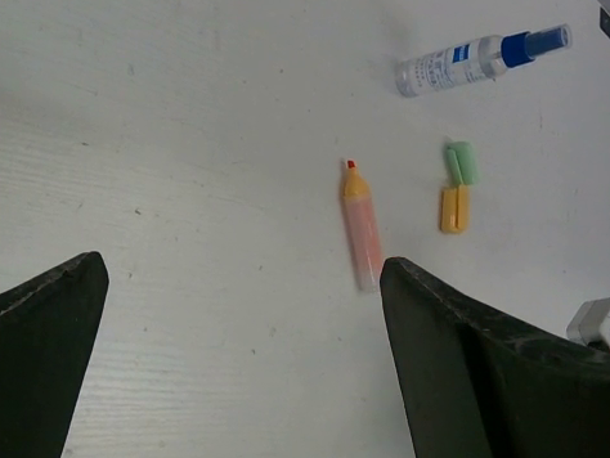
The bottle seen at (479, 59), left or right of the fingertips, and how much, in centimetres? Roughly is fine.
17 cm right, more or less.
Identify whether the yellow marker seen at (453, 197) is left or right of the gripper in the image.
Right, no doubt.
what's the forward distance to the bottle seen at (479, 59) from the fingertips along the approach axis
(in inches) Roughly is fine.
10 in.
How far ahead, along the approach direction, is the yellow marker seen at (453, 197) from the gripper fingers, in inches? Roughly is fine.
9 in ahead.
